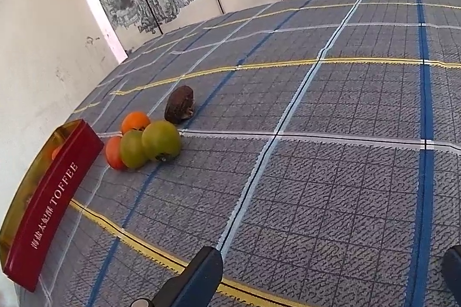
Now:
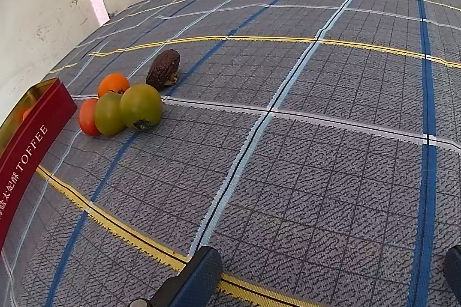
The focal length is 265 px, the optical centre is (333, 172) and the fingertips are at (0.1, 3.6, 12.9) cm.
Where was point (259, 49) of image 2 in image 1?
[265, 75]
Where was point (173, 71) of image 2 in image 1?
[188, 105]
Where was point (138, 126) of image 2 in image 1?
[160, 159]
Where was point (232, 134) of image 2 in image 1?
[243, 159]
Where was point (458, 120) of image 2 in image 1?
[456, 122]
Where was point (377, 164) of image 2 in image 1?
[375, 174]
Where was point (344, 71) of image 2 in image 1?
[345, 88]
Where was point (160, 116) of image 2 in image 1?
[179, 148]
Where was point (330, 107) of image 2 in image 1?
[331, 124]
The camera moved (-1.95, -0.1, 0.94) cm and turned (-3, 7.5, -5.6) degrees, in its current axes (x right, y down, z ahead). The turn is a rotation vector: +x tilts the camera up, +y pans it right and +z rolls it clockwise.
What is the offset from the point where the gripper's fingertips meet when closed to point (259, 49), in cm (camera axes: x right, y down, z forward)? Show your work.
Match in image 1: (265, 75)
Lens distortion: too large to triangulate
Depth: about 22.6 cm
Right of the camera: about -7.1 cm
Down from the camera: about -11.8 cm
From the fingertips = (right, down, depth) - fingertips = (-7.1, -11.8, 22.6) - (0.1, 3.6, 12.9) = (-7.2, -15.4, 9.7) cm
Between the fingers? no
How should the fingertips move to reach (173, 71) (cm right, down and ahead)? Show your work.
Match in image 1: (188, 105)
Lens distortion: too large to triangulate
Depth: about 19.1 cm
Right of the camera: about -14.2 cm
Down from the camera: about -9.0 cm
From the fingertips = (right, down, depth) - fingertips = (-14.2, -9.0, 19.1) - (0.1, 3.6, 12.9) = (-14.3, -12.6, 6.2) cm
Between the fingers? no
